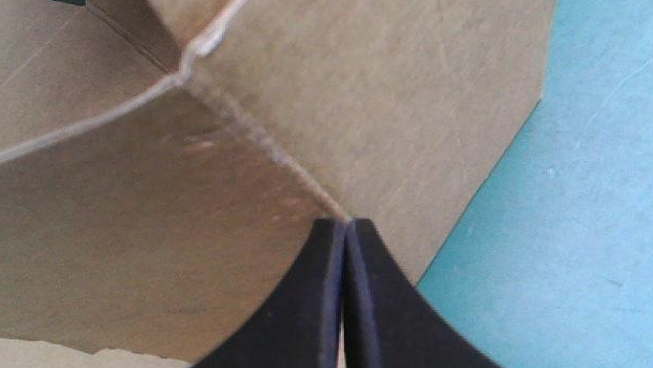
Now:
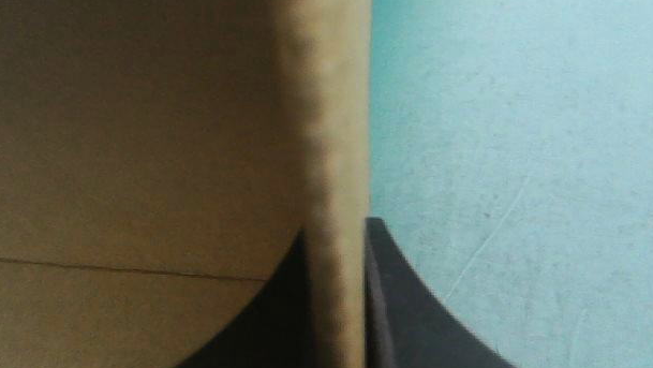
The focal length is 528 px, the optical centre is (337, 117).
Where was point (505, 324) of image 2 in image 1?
[652, 111]
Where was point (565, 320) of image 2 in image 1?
out of view
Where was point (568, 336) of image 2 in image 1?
out of view
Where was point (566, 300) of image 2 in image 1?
out of view
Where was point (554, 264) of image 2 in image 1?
out of view
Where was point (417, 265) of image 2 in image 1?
[581, 55]
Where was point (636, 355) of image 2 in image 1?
out of view
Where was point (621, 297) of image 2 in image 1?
out of view
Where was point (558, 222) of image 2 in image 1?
out of view
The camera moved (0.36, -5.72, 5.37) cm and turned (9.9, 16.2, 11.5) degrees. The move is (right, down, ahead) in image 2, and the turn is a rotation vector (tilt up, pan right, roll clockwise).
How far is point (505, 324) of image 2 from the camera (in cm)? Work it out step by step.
In image 1: (652, 111)
Lens distortion: small
Without the rotation = (652, 111) rotated by (-9.9, -16.2, -11.5) degrees = (478, 156)
Disparity in y = 156 - 324 = -168 px
Pixels from centre = 156 - 117 = 39 px
Depth = (focal length · move down - pixels from centre · move ahead) / disparity = (528 · (-5.72) - 39 · 5.37) / (-168) = (-3020.16 - 209.43) / (-168) = -3229.59 / (-168) = 19.2 cm
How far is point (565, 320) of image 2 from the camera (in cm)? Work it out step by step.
In image 1: out of view, so can't triangulate
Depth by eye ≈ 19.5 cm
